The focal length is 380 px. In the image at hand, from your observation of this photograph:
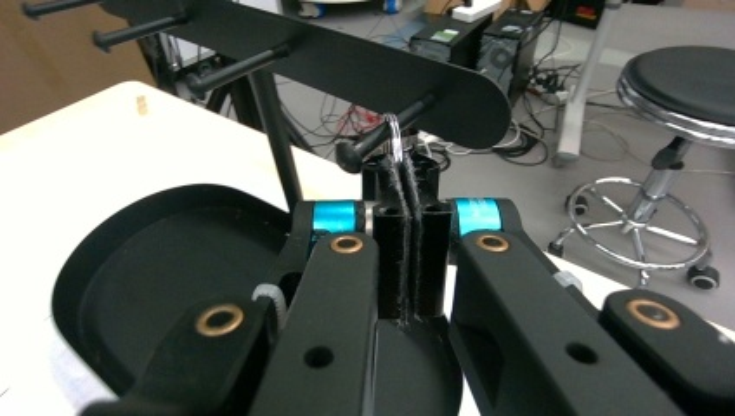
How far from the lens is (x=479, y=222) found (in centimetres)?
9.3

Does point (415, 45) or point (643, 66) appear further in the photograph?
point (415, 45)

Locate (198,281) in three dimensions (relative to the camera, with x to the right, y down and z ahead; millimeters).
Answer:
(-128, 56, 285)

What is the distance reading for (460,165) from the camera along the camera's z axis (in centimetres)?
139.5

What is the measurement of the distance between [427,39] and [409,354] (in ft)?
4.36

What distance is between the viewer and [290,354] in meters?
0.05

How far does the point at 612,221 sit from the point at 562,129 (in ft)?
1.42

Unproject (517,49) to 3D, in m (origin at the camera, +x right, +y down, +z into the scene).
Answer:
(0.548, -0.576, 1.364)

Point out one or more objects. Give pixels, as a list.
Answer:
- small thin ring (394, 132)

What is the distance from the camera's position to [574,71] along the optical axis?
1738 mm

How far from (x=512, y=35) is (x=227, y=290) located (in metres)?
1.44

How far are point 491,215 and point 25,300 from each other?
0.35m

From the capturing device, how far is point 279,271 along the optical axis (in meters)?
0.08

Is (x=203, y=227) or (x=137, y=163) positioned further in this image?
(x=137, y=163)

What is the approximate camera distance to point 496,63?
4.715 ft

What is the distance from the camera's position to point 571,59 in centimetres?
182.8

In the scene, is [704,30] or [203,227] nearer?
[203,227]

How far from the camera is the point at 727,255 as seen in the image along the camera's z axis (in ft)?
3.53
